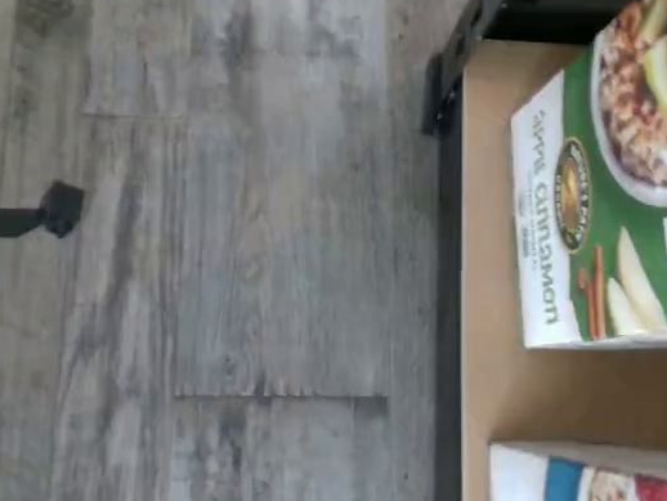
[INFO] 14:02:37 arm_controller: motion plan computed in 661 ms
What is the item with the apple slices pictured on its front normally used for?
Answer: It is a box that holds apple cinnamon oatmeal, which is eaten as a breakfast food.
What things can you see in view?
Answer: Wood-look floor, tan shelf, two food boxes, black parts
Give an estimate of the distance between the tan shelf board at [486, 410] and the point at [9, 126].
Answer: 13.5 inches
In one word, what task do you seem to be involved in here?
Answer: Shelving
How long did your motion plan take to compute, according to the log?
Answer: The motion plan took 661 ms to compute.
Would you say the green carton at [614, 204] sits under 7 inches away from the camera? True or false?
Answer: false
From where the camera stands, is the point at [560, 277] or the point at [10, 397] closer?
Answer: the point at [560, 277]
